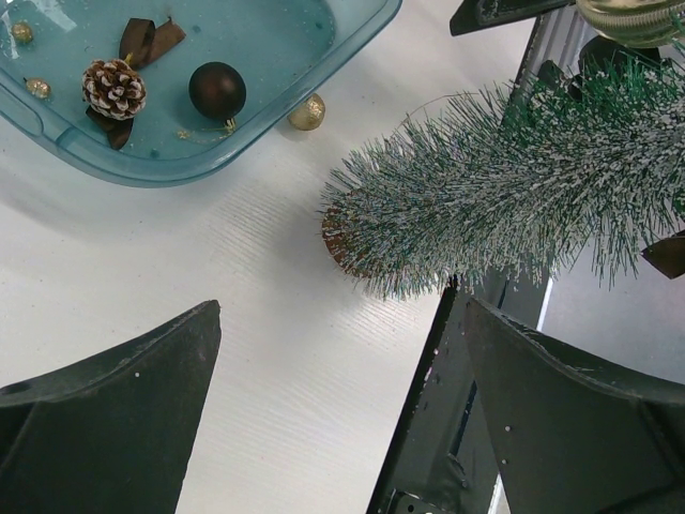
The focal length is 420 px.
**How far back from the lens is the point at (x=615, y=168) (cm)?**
18.1cm

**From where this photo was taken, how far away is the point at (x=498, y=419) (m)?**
0.118m

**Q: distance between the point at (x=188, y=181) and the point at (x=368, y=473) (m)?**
0.288m

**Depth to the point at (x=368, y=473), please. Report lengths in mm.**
370mm

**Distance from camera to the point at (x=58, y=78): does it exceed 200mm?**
yes

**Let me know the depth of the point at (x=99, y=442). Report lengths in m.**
0.077m

